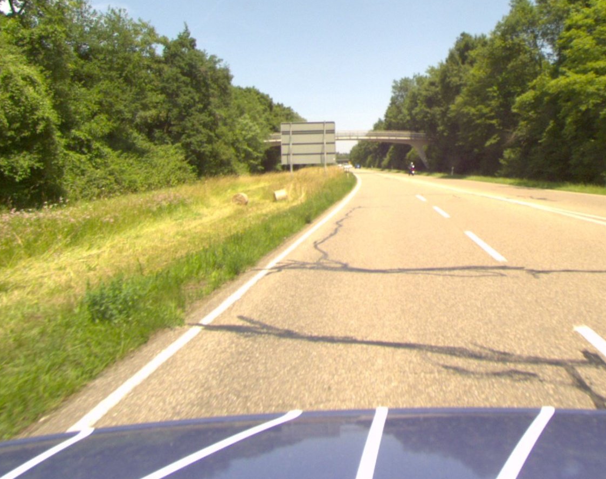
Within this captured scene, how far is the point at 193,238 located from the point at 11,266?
13.4 feet

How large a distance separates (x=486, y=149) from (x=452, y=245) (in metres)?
40.8

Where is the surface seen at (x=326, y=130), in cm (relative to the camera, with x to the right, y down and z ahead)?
(203, -827, 3661)

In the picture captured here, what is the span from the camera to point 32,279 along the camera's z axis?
330 inches

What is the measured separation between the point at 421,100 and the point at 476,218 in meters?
67.4

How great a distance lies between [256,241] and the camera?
1019 cm

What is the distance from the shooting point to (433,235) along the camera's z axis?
1051 cm

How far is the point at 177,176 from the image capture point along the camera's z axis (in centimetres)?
4213

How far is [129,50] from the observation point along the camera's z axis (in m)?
43.6

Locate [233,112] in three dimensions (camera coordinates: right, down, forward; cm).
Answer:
(-731, -1419, 5510)

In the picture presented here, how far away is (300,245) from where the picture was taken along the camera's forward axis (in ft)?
34.1

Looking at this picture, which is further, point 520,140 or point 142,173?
point 520,140

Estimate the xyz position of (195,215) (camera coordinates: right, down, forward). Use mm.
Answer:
(-3730, -979, 19108)

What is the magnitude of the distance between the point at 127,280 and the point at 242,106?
205 feet

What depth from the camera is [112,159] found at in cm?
2992

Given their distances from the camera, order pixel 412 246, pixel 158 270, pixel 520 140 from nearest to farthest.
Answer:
pixel 158 270, pixel 412 246, pixel 520 140

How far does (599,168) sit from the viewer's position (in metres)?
27.0

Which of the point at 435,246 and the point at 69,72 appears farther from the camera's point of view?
the point at 69,72

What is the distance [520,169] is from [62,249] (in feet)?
117

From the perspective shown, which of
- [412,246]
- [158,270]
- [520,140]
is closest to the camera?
[158,270]

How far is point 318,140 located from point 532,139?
1841 centimetres

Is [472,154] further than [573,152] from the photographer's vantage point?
Yes

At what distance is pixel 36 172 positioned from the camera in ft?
72.8
